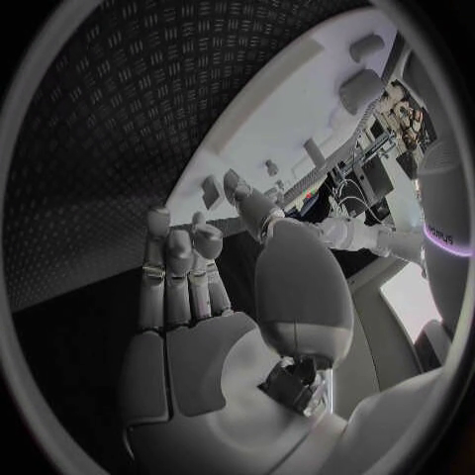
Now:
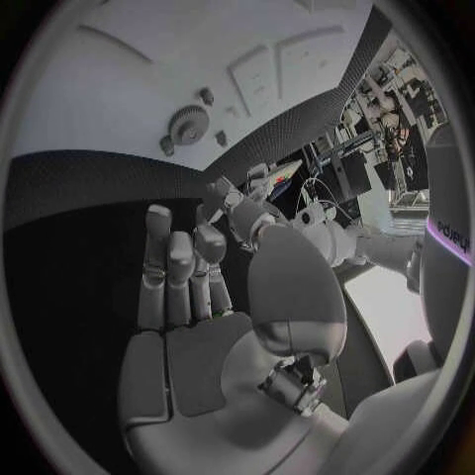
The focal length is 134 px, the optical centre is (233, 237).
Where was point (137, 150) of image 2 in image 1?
[236, 215]
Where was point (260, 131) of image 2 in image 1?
[300, 180]
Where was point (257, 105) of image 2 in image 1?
[301, 173]
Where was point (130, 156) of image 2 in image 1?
[230, 218]
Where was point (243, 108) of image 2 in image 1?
[294, 178]
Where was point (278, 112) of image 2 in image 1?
[312, 168]
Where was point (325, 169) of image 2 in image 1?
[349, 180]
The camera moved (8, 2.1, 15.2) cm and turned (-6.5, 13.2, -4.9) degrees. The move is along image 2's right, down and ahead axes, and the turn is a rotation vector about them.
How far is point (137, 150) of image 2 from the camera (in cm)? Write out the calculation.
Match in image 1: (236, 215)
Lens distortion: too large to triangulate
Estimated depth ~ 14.7 cm
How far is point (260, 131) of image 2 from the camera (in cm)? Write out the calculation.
Match in image 1: (300, 180)
Lens distortion: too large to triangulate
Estimated depth ~ 28.9 cm
